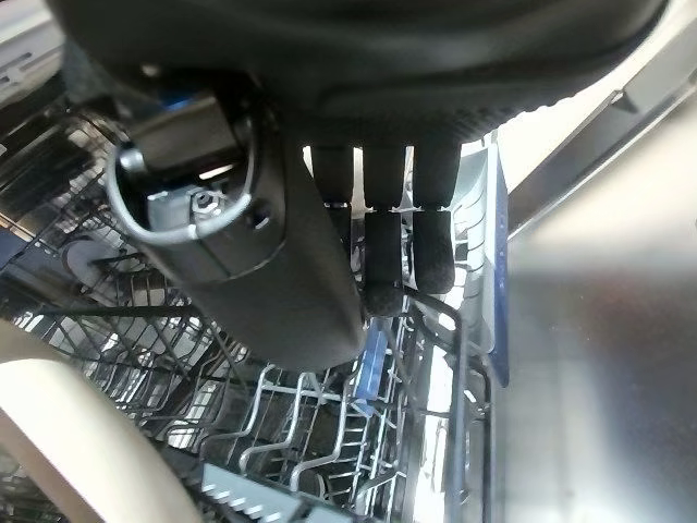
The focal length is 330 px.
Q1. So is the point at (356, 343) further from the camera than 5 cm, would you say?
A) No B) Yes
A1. B

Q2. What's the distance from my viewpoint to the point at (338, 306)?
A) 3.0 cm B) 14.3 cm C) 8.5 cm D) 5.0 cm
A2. C

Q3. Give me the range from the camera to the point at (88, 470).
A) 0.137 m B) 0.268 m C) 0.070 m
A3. A

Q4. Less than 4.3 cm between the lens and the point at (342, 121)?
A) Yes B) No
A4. B

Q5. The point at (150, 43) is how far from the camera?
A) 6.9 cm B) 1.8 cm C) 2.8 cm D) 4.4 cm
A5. D

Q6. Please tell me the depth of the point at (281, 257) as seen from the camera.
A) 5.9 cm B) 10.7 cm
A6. A

